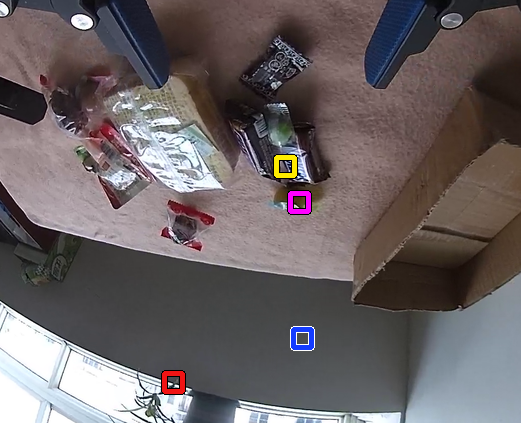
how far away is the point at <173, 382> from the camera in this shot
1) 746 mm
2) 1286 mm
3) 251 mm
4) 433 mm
1
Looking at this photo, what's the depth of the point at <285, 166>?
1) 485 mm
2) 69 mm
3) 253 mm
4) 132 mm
3
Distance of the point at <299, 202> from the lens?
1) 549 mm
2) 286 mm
2
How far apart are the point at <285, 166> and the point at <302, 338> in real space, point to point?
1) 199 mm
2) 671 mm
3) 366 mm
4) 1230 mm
2
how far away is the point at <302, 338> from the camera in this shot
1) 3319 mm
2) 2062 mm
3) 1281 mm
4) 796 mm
4
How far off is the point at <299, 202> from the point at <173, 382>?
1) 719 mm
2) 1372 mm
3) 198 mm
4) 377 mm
1
